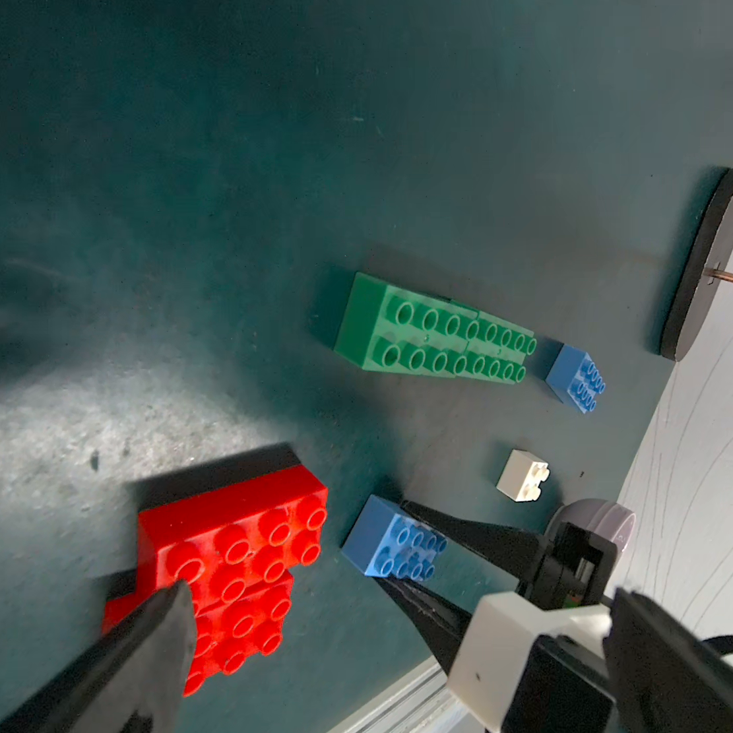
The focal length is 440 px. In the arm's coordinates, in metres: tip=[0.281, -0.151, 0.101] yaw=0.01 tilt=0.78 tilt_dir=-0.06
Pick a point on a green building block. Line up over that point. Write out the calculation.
Green building block: at (406, 332)
Where the gripper would land: (216, 427)
Offset right in the image: about 0.070 m
Offset up in the image: about 0.017 m
Image right, in the arm's axes = (cos(yaw), sin(yaw)) = (cos(0.01), sin(0.01)) = (1.000, 0.010)
Image up, in the arm's axes = (-sin(yaw), cos(yaw)) = (-0.010, 1.000)
Move = offset right * image right + offset up * image up = 0.070 * (1.000, 0.010) + 0.017 * (-0.010, 1.000) = (0.070, 0.018) m
Target = tip + move = (0.281, -0.151) + (0.070, 0.018) = (0.351, -0.133) m
Distance to move = sqrt(0.070^2 + 0.018^2) = 0.072 m
Lined up to begin with (within 0.02 m)? 0.072 >= 0.02, so no
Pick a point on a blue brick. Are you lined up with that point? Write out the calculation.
Blue brick: at (392, 546)
Where the gripper would land: (216, 427)
Offset right in the image: about 0.065 m
Offset up in the image: about -0.096 m
Image right, in the arm's axes = (cos(yaw), sin(yaw)) = (cos(0.01), sin(0.01)) = (1.000, 0.010)
Image up, in the arm's axes = (-sin(yaw), cos(yaw)) = (-0.010, 1.000)
Move = offset right * image right + offset up * image up = 0.065 * (1.000, 0.010) + (-0.096) * (-0.010, 1.000) = (0.066, -0.095) m
Target = tip + move = (0.281, -0.151) + (0.066, -0.095) = (0.347, -0.246) m
Distance to move = sqrt(0.066^2 + (-0.095)^2) = 0.116 m
Lined up (within 0.02 m)? 0.116 >= 0.02, so no
